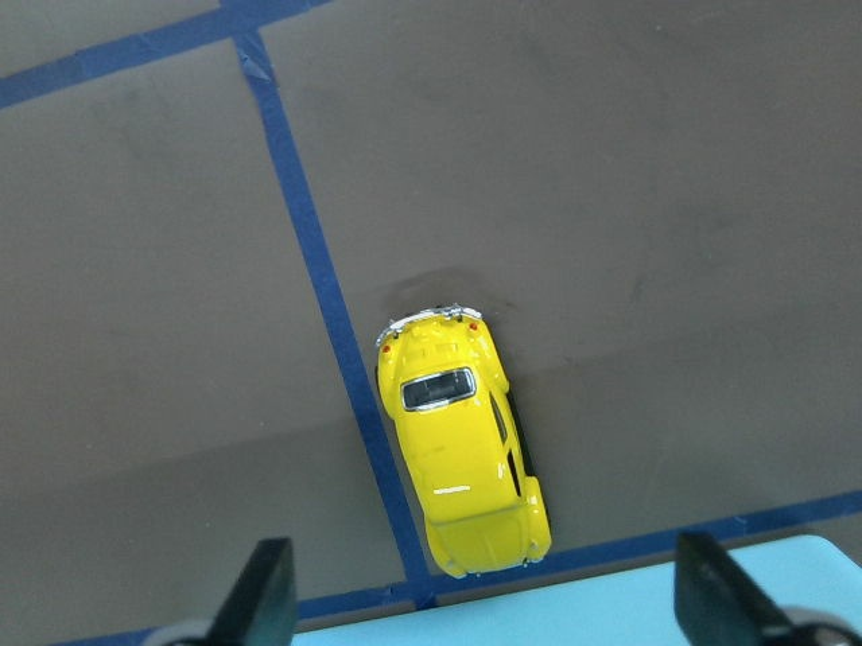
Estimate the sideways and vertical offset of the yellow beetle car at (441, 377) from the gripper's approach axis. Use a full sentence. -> The sideways and vertical offset from the gripper's axis to the yellow beetle car at (441, 377) is 1.0cm left and 3.5cm up.
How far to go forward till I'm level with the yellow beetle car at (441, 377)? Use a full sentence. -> In the gripper's forward direction, the gap from the tips to the yellow beetle car at (441, 377) measures 5.5cm.
